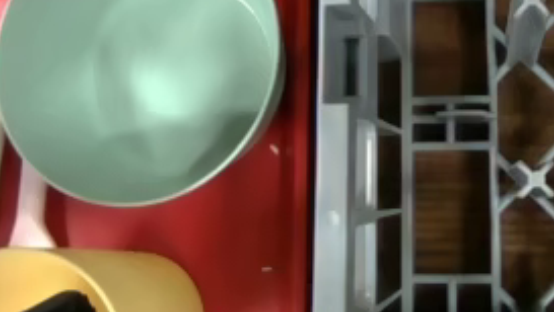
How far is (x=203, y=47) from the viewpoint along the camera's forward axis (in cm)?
30.6

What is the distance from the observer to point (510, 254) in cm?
26.0

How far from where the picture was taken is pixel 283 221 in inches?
11.58

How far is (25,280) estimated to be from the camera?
244mm

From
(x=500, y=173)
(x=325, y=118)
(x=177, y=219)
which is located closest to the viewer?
(x=325, y=118)

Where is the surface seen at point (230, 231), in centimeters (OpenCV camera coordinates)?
(-1.8, 3.2, 30.2)

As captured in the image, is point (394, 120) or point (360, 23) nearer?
point (360, 23)

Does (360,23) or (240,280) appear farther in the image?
(240,280)

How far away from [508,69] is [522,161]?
3.8 centimetres

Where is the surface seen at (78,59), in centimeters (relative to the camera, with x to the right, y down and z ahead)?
(-8.6, -4.3, 31.0)

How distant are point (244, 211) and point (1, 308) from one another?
97 millimetres

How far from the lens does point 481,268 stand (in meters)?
0.264

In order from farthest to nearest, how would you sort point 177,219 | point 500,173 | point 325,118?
point 177,219, point 500,173, point 325,118

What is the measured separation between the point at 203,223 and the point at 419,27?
5.04 inches

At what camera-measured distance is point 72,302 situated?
98 millimetres

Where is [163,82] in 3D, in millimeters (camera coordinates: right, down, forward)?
(-49, -34, 311)

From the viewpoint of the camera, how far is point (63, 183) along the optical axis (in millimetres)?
275

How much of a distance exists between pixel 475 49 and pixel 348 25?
9.2cm

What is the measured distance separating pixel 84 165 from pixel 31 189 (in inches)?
1.65

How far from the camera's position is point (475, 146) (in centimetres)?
26.4

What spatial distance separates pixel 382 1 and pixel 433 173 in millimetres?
84

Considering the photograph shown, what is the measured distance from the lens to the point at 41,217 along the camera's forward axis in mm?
321
